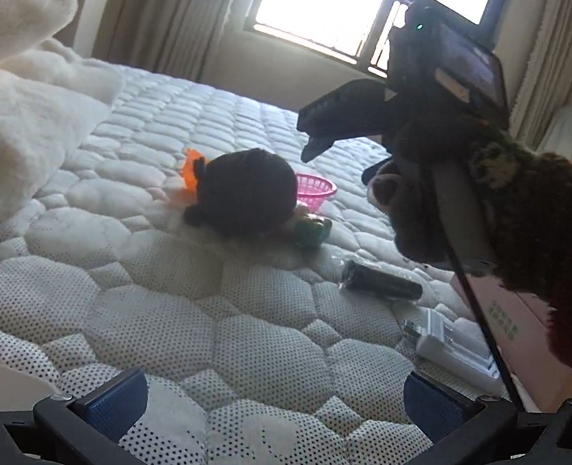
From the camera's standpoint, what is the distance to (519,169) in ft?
0.620

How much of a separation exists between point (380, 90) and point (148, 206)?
205 millimetres

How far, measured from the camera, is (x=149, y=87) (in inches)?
35.02

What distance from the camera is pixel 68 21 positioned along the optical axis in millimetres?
273

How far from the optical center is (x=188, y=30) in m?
1.736

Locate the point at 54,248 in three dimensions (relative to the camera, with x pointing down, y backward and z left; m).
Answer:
(0.007, -0.229, 0.149)

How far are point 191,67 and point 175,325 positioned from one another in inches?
73.23

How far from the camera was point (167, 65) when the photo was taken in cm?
179.1

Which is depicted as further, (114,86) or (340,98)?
(114,86)

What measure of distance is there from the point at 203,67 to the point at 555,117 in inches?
80.34

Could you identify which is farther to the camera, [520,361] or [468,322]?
[468,322]

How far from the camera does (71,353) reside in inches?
6.52

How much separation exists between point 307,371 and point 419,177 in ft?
0.418

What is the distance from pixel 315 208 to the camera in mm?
438

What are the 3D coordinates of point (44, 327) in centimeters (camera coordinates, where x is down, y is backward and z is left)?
(4.5, -17.2, 12.1)

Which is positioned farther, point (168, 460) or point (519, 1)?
point (519, 1)

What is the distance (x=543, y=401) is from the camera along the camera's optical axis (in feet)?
0.848

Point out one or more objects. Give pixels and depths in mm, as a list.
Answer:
- box (510, 322): 324 mm
- mattress (164, 297): 232 mm
